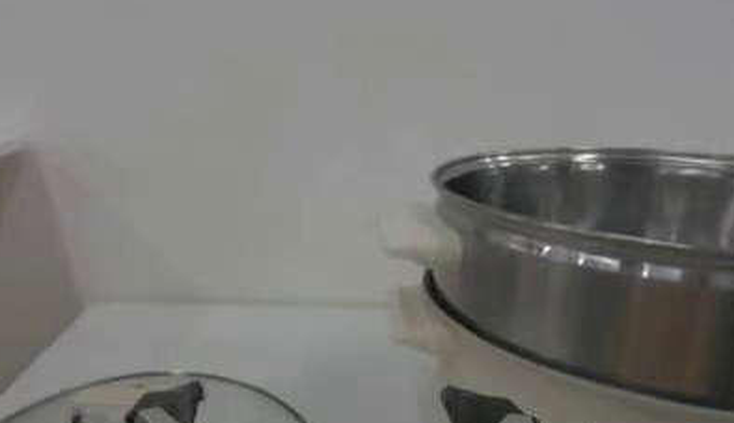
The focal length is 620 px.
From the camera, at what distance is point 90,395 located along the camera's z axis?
0.522 m

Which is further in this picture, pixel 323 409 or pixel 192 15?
pixel 192 15

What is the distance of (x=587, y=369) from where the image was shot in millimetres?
308

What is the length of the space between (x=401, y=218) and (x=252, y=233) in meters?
0.350

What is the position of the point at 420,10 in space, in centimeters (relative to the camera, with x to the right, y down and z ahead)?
(5.5, -21.6, 68.9)

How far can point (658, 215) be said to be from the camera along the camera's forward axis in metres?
0.533

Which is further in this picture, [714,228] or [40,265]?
[40,265]

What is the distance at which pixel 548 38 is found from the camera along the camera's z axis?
0.702 m

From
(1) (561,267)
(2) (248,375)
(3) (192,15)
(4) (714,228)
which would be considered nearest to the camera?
(1) (561,267)

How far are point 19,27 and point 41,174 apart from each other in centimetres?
16.8

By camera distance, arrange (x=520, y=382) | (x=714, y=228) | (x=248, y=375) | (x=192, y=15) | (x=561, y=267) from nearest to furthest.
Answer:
1. (x=561, y=267)
2. (x=520, y=382)
3. (x=714, y=228)
4. (x=248, y=375)
5. (x=192, y=15)

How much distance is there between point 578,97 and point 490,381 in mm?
453

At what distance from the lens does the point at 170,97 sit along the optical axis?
0.694 metres

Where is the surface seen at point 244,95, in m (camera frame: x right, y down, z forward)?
(-0.140, -0.131, 0.698)

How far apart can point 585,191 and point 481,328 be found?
0.775 feet

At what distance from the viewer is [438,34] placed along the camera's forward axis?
696 millimetres

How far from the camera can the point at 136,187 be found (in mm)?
713

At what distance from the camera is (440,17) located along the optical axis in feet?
2.272

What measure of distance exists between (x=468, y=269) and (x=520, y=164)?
0.193 meters

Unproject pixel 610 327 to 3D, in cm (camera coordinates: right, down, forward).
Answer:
(11.3, 5.5, 29.8)

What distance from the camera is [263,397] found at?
539 millimetres

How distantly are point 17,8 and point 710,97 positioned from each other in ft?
2.543

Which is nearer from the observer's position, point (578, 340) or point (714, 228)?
point (578, 340)
